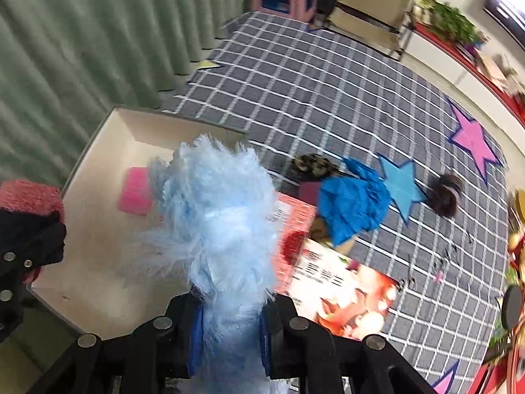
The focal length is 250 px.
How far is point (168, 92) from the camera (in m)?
1.115
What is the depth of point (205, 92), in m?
0.423
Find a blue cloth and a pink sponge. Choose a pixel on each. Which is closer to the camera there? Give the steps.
Blue cloth: pixel (352, 205), depth ≈ 26.5 cm
Pink sponge: pixel (135, 200), depth ≈ 34.6 cm
Comparison: 26.5 < 34.6
Answer: blue cloth
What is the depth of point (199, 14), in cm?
94.4
